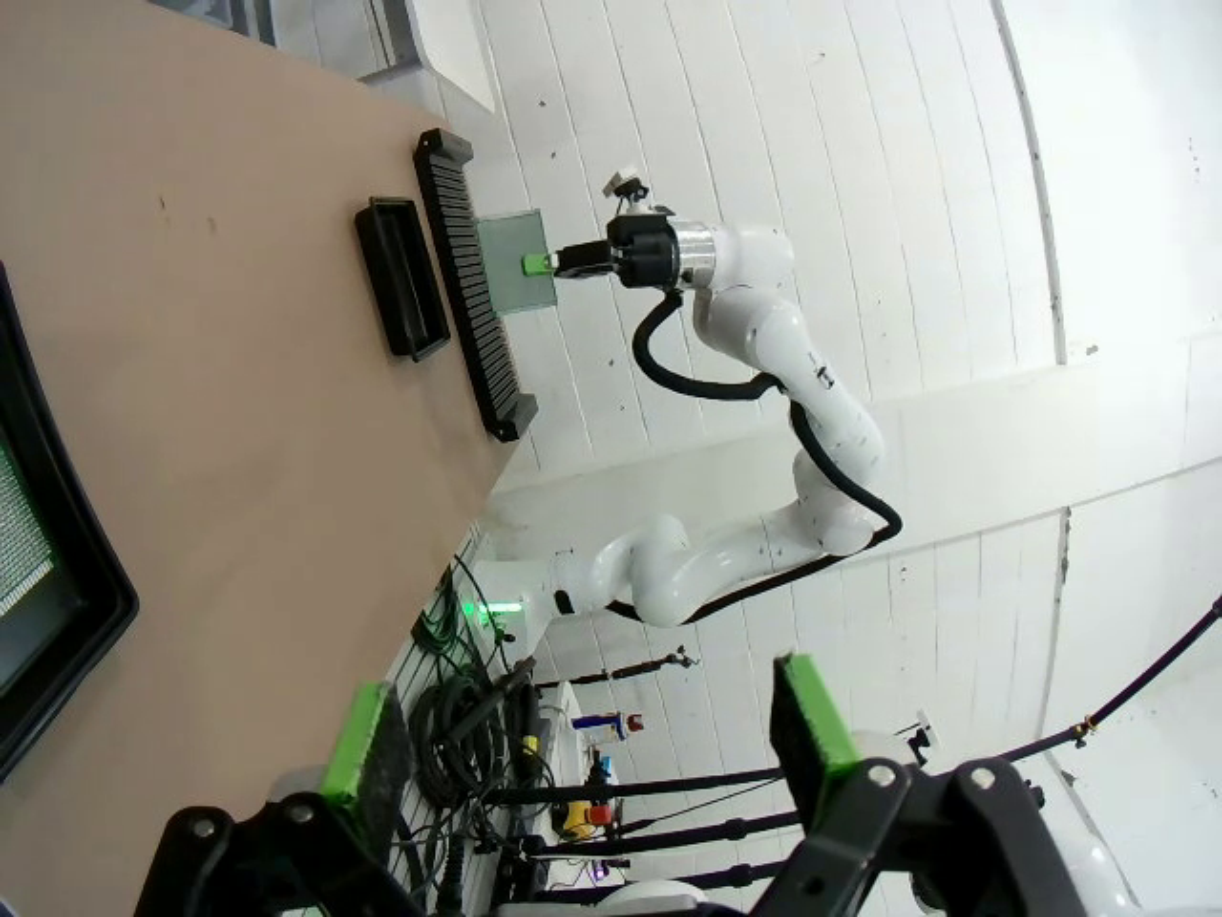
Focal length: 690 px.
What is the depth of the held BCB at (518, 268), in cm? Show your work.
Real size ≈ 11.9 cm
Endpoints: (508, 214), (526, 310)
Apparent size = √((526 − 508)² + (310 − 214)²) = 98 px
Distance = focal length × real size / apparent size = 690 × 11.9 / 98 = 83.8 cm
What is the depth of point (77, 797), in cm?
23.0
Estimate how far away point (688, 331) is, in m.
2.180
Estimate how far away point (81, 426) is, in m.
0.293
